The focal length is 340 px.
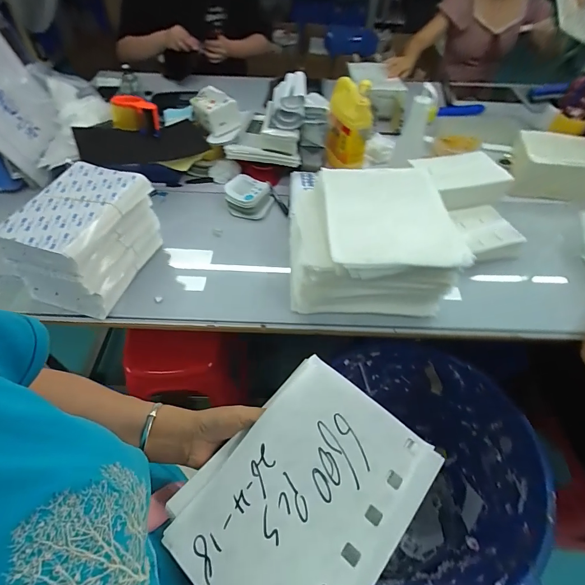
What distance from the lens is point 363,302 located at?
2.173 ft

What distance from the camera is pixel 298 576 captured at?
300 millimetres

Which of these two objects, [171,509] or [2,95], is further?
[2,95]

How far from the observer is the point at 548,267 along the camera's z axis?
155.9 cm

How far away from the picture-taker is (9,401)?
23.0 cm

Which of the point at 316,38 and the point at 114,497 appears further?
the point at 316,38

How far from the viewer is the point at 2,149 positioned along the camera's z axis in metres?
0.795

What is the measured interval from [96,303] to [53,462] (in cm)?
47.8

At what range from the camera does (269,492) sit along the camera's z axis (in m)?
0.338

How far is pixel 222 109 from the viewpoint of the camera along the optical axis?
807 mm

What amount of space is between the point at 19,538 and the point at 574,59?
1.866 metres

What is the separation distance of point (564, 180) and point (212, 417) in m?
1.050

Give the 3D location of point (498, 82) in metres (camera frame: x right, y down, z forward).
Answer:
(0.785, -0.802, 1.313)

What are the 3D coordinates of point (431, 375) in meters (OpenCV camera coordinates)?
(0.360, 0.214, 0.891)

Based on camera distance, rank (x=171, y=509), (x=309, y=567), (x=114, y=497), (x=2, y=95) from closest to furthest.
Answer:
1. (x=114, y=497)
2. (x=309, y=567)
3. (x=171, y=509)
4. (x=2, y=95)

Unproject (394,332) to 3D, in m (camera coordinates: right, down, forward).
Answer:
(0.204, 0.079, 0.688)

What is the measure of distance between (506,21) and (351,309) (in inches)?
62.03

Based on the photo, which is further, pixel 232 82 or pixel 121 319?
pixel 232 82

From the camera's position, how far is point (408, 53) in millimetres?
1164

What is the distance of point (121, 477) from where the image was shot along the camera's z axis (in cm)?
26.0

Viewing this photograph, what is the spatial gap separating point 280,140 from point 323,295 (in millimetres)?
426

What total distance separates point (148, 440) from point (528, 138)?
3.727 ft

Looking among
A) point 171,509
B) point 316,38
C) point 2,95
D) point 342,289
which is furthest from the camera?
point 316,38
